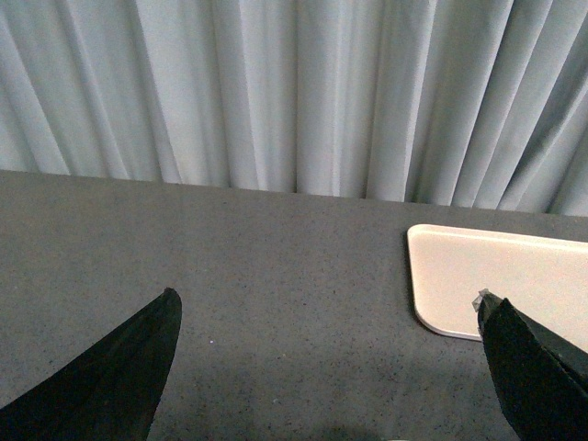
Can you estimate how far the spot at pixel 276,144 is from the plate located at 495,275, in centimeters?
Just about 42.3 cm.
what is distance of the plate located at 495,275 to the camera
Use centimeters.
I'd estimate 49.7 cm.
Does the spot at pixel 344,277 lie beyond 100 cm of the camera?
nope
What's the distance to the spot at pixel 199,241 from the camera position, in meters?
Around 0.560 m.
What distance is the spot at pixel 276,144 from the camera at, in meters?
That's 0.685 m.
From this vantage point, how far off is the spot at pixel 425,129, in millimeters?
About 629 mm from the camera.
